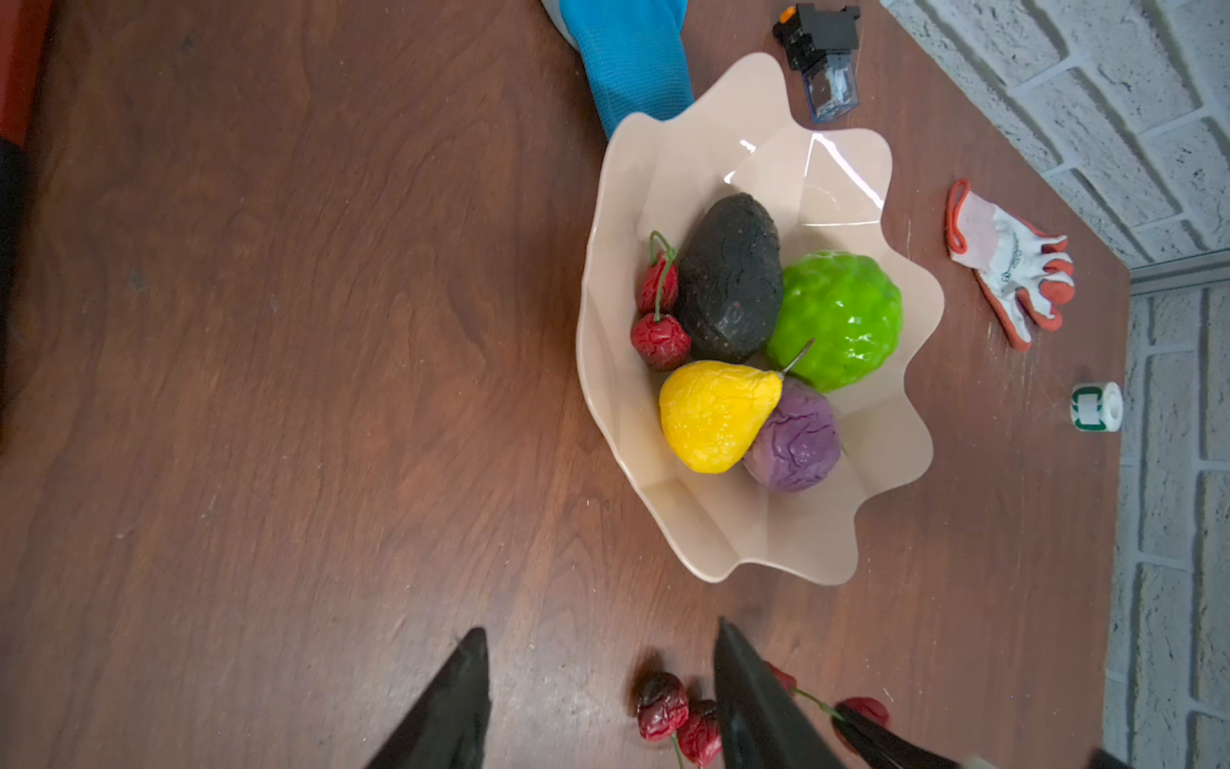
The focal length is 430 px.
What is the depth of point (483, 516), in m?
0.219
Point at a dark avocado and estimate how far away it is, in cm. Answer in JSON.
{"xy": [728, 305], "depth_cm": 21.6}
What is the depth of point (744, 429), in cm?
20.8
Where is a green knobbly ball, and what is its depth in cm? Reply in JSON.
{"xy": [843, 300], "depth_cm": 22.9}
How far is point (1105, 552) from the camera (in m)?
0.557
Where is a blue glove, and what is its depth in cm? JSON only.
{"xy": [625, 33], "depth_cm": 24.4}
